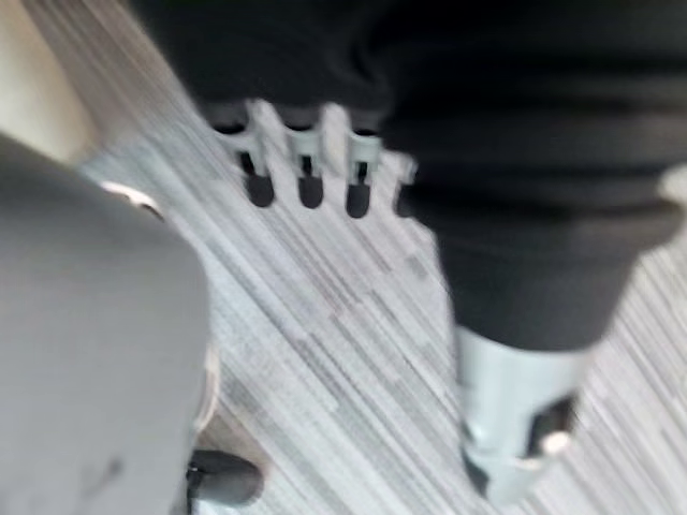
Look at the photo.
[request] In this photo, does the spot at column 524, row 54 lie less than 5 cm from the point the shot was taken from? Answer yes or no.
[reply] No.
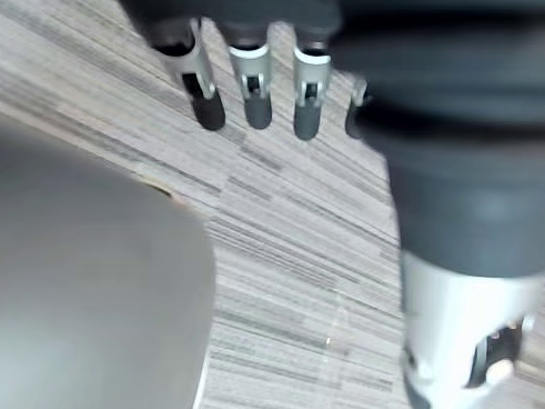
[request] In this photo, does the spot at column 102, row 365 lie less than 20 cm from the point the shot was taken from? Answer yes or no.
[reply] Yes.
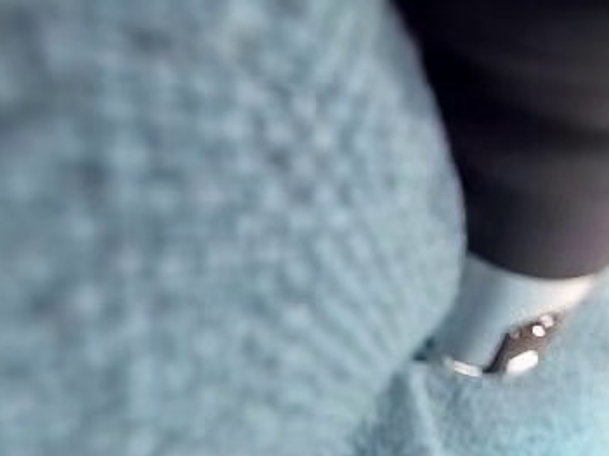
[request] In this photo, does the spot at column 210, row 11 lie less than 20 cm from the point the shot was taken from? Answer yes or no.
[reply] Yes.
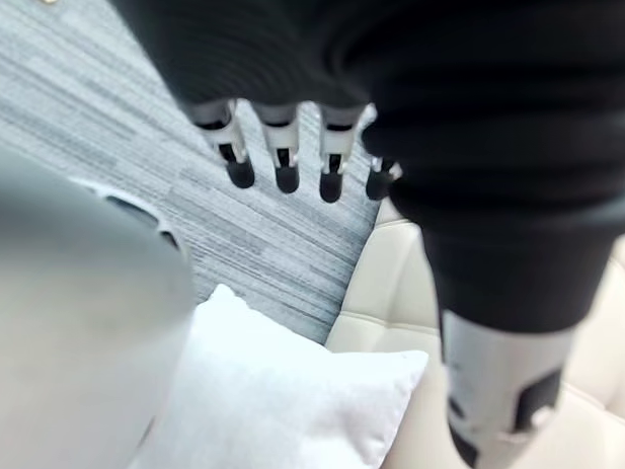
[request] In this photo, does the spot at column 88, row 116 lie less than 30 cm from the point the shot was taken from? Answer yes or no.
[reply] No.
